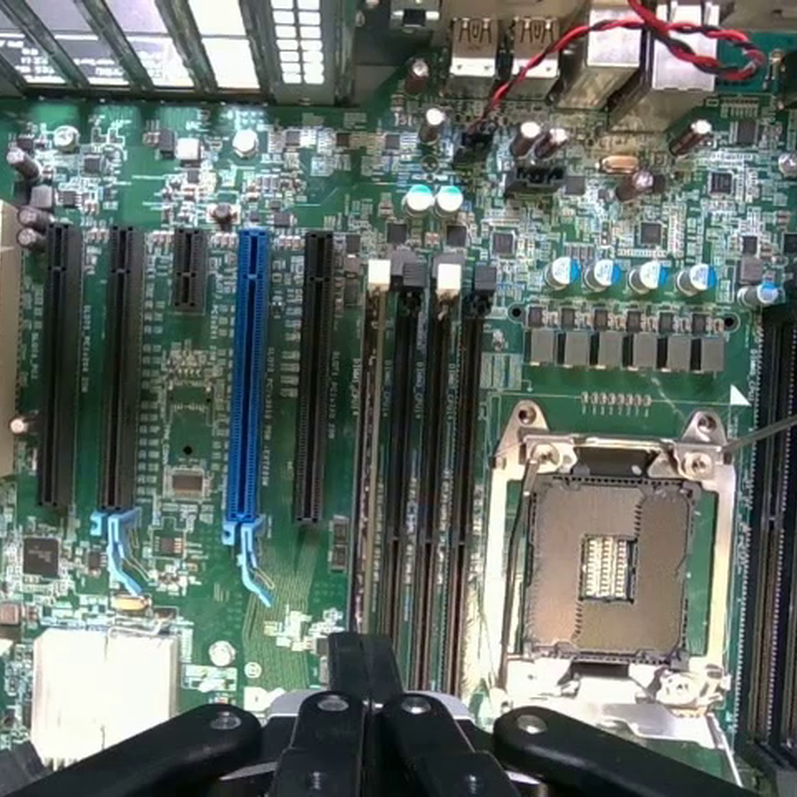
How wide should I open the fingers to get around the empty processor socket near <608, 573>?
Around 4.9 centimetres across.
